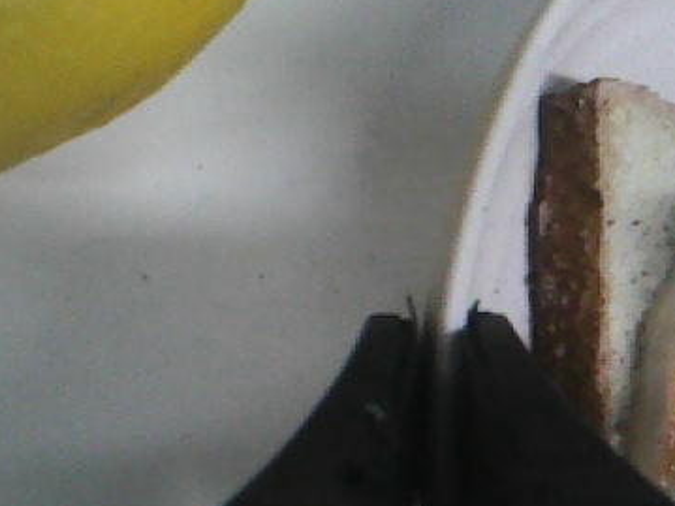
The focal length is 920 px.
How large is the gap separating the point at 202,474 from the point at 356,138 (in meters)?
0.075

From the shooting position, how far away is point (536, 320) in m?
0.157

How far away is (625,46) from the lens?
17.3 centimetres

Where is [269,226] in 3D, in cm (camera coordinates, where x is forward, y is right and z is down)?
(18.5, -1.3, -0.5)

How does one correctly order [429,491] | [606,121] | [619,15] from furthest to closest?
[619,15] → [606,121] → [429,491]

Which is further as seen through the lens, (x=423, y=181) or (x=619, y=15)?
(x=423, y=181)

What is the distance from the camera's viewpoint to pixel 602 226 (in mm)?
146

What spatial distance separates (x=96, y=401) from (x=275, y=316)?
3.7cm

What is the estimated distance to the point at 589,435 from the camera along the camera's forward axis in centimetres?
8.8

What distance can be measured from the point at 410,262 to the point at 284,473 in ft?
0.400

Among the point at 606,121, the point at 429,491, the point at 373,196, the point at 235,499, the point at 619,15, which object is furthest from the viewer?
the point at 373,196

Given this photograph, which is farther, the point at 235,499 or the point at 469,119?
the point at 469,119

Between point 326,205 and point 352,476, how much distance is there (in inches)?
4.47

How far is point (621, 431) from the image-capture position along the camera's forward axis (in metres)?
0.147

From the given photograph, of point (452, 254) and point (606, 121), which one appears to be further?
point (606, 121)

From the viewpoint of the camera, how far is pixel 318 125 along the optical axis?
7.65 inches

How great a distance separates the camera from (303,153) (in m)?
0.191

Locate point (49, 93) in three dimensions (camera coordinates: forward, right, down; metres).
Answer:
(0.117, -0.035, -0.020)

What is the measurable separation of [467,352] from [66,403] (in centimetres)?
7.7

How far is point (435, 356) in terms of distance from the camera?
118 millimetres

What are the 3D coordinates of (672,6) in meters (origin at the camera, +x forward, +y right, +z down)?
(0.177, 0.067, -0.049)

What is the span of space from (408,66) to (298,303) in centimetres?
6.3

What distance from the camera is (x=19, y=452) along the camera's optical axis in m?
0.154
